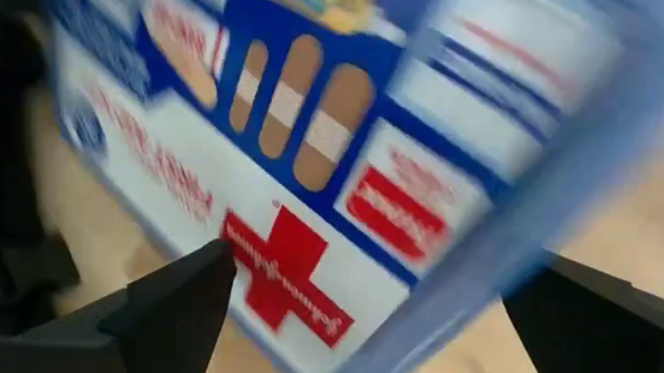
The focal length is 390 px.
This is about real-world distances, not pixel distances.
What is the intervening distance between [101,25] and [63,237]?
156 mm

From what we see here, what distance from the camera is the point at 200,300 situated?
0.274 ft

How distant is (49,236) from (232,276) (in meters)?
0.191

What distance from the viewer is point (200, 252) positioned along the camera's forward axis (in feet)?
0.305

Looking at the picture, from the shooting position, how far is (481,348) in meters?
0.140

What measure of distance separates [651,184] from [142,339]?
144 mm

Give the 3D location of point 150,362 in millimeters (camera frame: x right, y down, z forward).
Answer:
(-31, 30, 66)

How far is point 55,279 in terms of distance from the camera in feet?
0.727

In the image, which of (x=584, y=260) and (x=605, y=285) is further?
(x=584, y=260)

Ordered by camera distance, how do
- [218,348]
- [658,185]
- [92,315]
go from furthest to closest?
[218,348] → [658,185] → [92,315]

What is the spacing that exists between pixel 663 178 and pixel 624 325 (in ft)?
0.260

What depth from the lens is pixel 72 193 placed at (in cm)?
22.4

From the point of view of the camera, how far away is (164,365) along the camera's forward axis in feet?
0.230

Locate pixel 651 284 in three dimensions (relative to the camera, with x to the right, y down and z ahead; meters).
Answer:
(0.099, 0.030, 0.120)

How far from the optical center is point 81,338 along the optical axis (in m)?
0.055

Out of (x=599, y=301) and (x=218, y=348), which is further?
(x=218, y=348)

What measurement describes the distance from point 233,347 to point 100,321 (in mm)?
134

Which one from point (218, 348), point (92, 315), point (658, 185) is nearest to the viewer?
point (92, 315)

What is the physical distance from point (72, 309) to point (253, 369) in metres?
0.127

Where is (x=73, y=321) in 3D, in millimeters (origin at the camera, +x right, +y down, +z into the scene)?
(-41, 22, 61)

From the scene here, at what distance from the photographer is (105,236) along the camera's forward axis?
216 mm

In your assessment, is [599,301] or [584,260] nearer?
[599,301]

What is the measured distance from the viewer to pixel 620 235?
0.403ft
